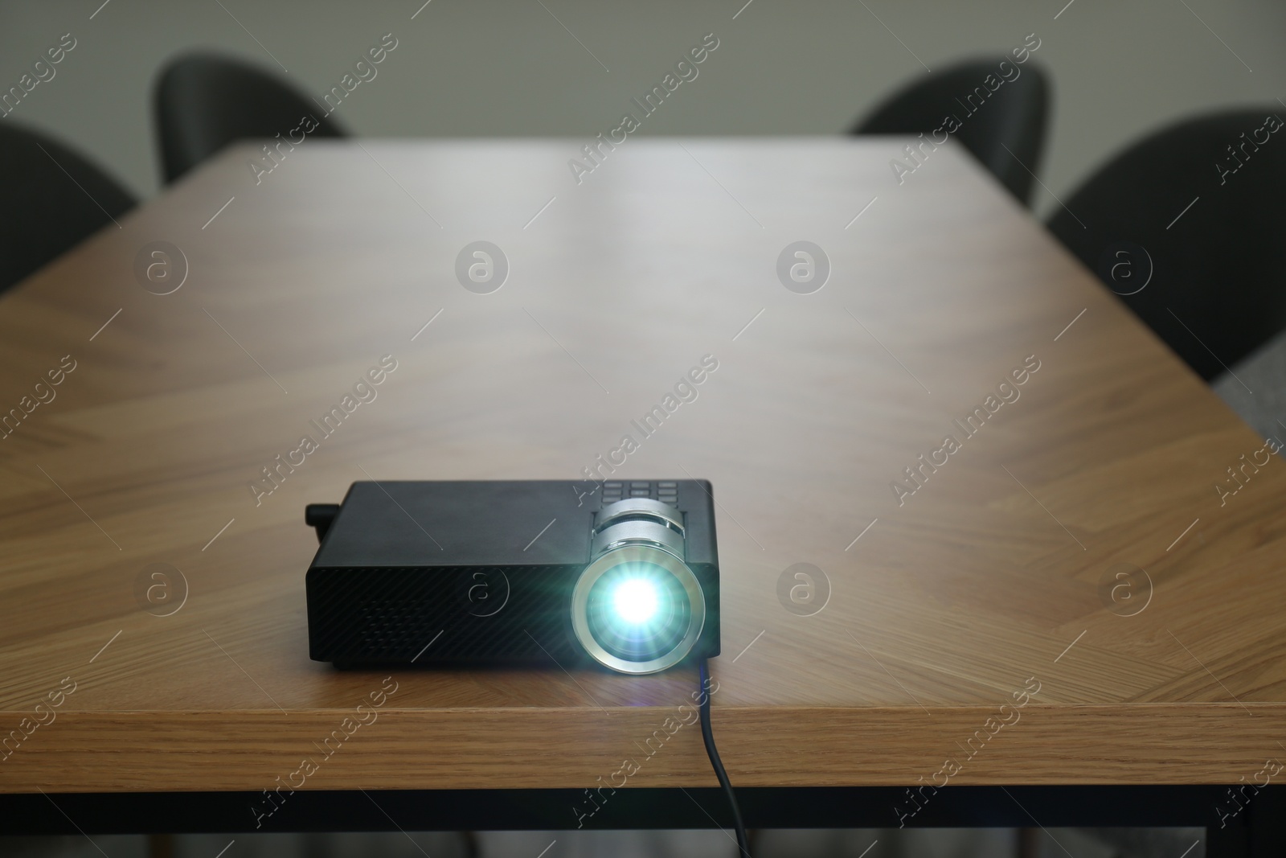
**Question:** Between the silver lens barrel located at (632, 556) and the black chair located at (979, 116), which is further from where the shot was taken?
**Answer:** the black chair

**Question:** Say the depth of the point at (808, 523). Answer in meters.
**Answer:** about 1.137m

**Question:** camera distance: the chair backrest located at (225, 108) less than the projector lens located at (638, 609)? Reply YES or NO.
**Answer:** NO

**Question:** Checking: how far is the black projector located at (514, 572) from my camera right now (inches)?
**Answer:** about 36.7in

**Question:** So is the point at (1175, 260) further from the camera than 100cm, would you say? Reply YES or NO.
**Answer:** YES

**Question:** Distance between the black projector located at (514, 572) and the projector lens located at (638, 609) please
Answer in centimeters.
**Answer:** about 7.0cm

